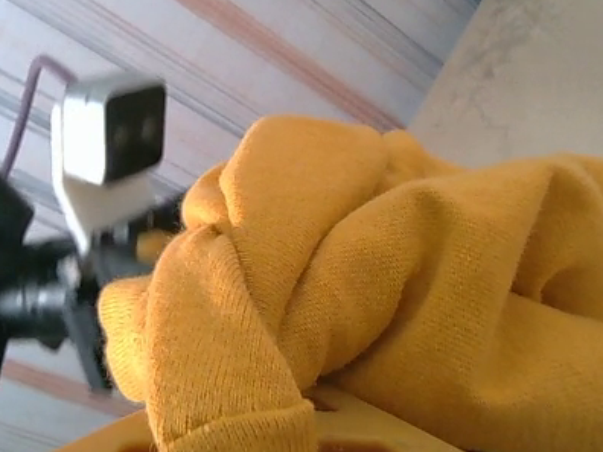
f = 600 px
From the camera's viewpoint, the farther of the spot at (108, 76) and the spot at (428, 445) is the spot at (108, 76).
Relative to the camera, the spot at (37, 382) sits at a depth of 0.76 m.
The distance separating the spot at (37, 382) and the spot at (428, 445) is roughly 0.79 m.
